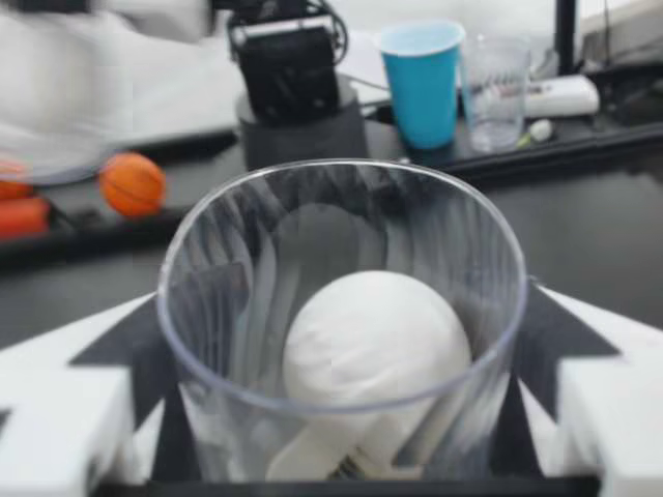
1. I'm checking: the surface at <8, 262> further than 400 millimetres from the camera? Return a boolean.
True
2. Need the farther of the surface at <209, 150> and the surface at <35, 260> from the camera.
That would be the surface at <209, 150>.
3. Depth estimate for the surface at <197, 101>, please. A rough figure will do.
Roughly 865 millimetres from the viewpoint.
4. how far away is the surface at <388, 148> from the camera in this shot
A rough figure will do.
Roughly 673 millimetres from the viewpoint.
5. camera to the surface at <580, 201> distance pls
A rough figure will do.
Somewhere near 598 millimetres.
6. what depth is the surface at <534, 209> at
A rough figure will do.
598 millimetres from the camera.
